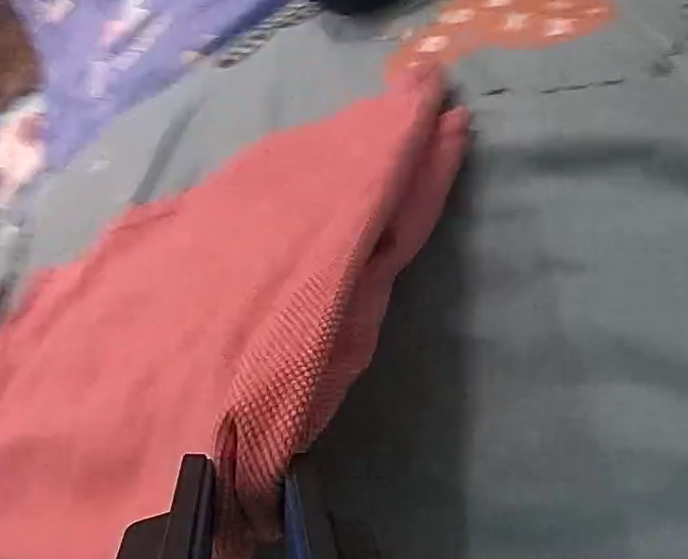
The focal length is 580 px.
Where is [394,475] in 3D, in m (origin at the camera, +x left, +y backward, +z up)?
(-0.018, -0.186, -0.065)

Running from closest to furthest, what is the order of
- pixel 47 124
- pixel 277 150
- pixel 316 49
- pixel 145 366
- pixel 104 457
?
pixel 104 457 → pixel 145 366 → pixel 277 150 → pixel 316 49 → pixel 47 124

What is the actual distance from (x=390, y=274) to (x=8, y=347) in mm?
322

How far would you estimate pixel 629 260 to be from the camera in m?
0.188

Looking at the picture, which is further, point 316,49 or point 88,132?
point 88,132

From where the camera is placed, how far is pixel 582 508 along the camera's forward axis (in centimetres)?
14.8

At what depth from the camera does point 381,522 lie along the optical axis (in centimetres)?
17.7

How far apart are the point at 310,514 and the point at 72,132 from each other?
3.755ft

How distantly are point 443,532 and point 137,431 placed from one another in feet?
0.463

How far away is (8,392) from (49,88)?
109.4 cm

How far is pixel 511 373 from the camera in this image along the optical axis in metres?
0.187

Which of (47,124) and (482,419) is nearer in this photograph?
(482,419)

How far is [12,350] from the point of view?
14.64 inches

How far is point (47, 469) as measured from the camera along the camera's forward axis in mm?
265

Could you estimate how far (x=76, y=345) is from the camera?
335 millimetres

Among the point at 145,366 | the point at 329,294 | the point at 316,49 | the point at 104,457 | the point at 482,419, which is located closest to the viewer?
the point at 329,294

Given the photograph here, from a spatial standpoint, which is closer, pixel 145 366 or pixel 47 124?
pixel 145 366

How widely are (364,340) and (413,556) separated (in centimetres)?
6.9

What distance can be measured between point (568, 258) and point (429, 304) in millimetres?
57

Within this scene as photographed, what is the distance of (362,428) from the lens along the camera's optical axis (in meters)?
0.205

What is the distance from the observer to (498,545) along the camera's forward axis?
0.153 metres

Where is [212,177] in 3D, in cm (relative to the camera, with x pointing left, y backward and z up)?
(8.3, -36.3, 6.6)

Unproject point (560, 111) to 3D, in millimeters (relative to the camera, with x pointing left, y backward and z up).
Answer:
(-100, -245, 76)
